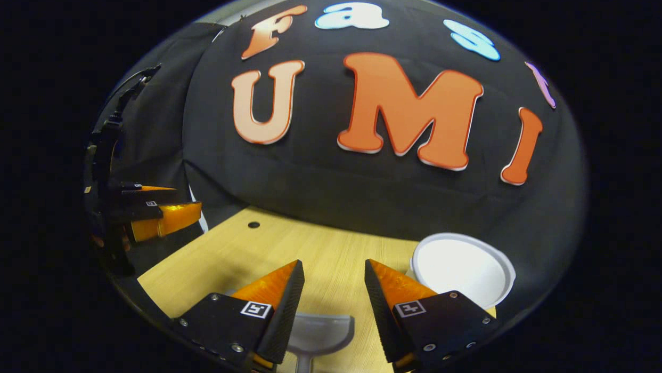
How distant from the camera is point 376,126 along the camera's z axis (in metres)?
0.39

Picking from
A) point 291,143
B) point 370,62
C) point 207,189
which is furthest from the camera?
point 207,189

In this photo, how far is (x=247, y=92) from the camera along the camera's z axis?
0.44 metres

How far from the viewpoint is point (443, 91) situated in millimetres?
282

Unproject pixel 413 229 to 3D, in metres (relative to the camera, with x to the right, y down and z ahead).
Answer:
(0.284, 0.167, 0.524)

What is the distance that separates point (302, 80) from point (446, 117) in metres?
0.39

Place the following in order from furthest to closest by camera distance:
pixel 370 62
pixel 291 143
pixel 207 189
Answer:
1. pixel 207 189
2. pixel 291 143
3. pixel 370 62

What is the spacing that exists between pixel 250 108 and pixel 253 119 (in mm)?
47

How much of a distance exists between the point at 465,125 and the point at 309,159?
0.46 meters

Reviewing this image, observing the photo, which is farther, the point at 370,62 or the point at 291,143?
the point at 291,143

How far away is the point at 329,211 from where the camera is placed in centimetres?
59.7

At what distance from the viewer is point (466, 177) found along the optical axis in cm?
37.1

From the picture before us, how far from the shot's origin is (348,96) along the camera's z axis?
37.6 cm

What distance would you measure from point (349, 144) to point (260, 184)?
389 millimetres

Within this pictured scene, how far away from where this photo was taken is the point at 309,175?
0.54m

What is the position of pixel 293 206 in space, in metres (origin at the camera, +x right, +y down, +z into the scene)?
(-0.144, 0.085, 0.634)

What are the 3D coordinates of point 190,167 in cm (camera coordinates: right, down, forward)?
(-77.1, -12.5, 69.6)

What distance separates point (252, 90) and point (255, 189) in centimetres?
42.8

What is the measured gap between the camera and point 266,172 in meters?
0.58

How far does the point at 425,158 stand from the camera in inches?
15.44

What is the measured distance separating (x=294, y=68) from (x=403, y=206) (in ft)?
1.87

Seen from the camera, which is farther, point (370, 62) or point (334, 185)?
point (334, 185)

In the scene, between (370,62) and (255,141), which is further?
(255,141)
